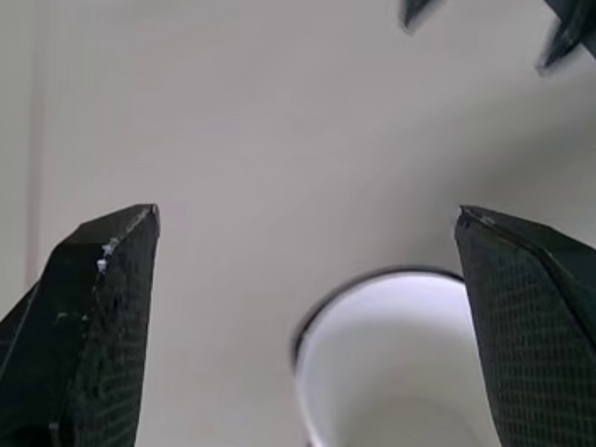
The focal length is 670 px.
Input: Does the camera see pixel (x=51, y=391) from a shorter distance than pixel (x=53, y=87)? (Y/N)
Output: Y.
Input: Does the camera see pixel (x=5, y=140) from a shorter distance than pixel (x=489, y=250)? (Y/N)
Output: N.
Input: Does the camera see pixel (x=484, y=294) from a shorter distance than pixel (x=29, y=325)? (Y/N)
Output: N.
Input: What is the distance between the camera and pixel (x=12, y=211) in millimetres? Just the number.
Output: 400
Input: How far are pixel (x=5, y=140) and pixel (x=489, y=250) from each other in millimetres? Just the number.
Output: 415
